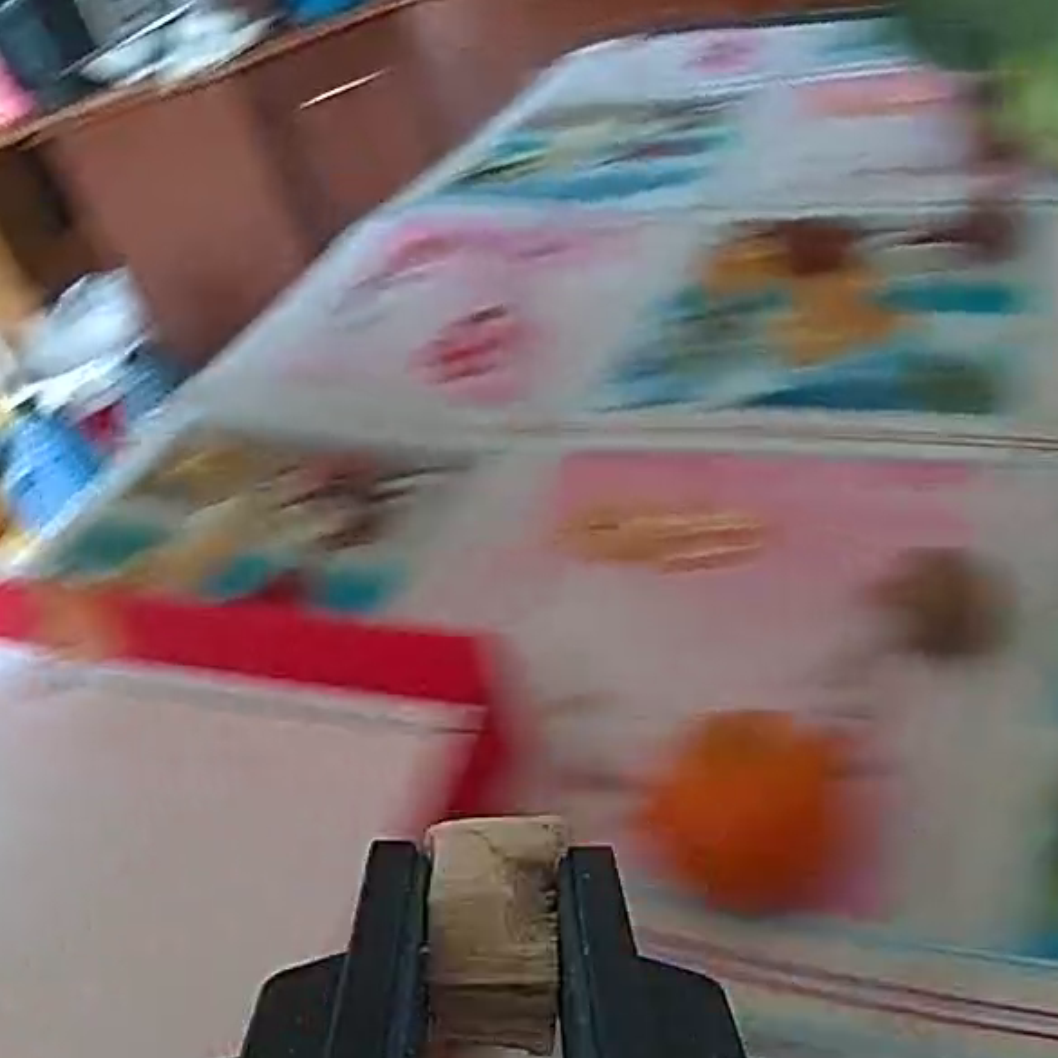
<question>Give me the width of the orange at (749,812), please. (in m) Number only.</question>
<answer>0.034</answer>
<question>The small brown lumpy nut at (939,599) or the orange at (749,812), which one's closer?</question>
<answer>orange</answer>
